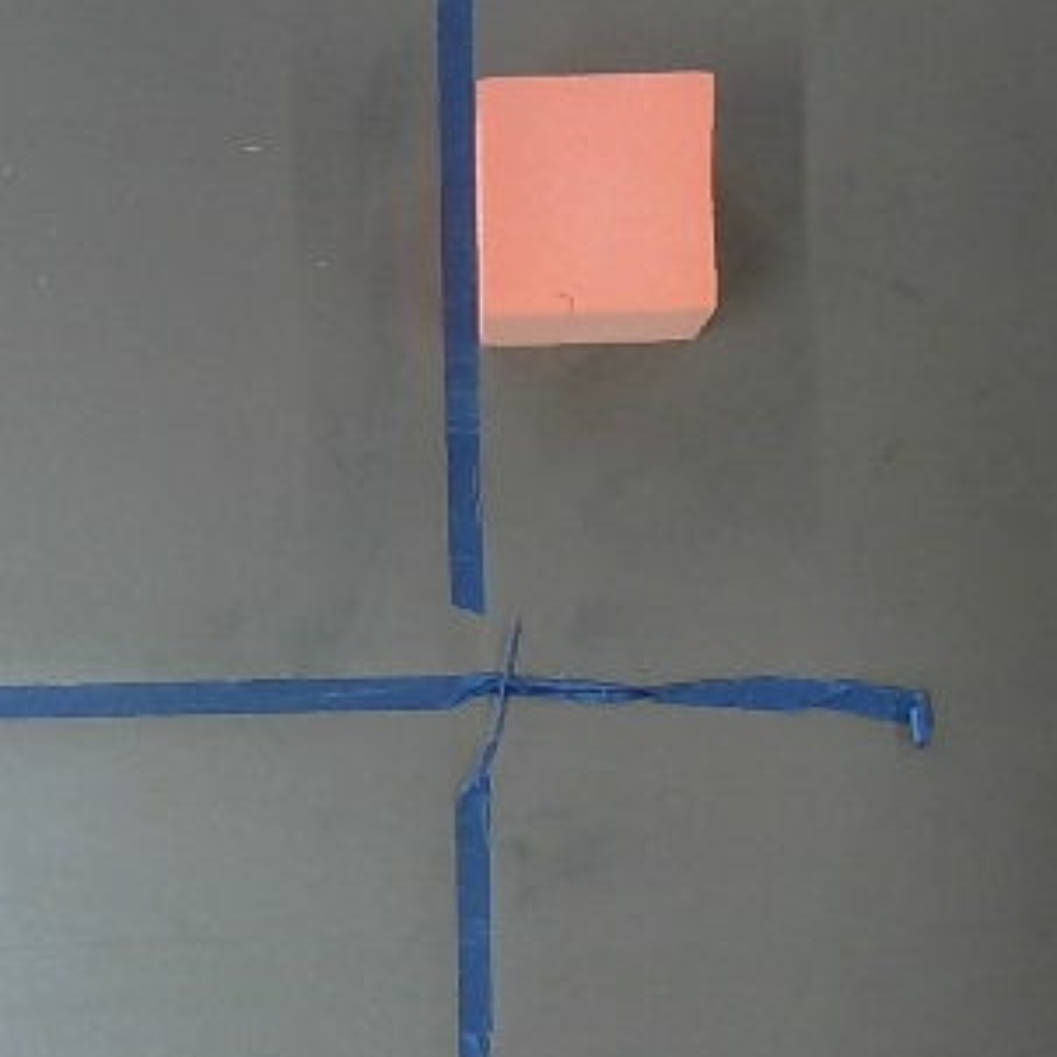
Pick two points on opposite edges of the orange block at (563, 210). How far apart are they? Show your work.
Real span ~ 6.1 cm
Edge pixels: (476, 212), (714, 207)
Span in the image = sqrt((714 - 476)**2 + (212 - 207)**2) = 238 px
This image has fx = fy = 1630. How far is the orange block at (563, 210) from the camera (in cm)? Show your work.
Distance = focal length * real span / span in the image = 1630 * 6.1 / 238 = 41.8 cm
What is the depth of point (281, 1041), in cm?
48.5
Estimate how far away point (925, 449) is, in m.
0.476
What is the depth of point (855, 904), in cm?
48.1
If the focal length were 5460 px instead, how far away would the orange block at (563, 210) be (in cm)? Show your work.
Distance = focal length * real span / span in the image = 5460 * 6.1 / 238 = 139.9 cm
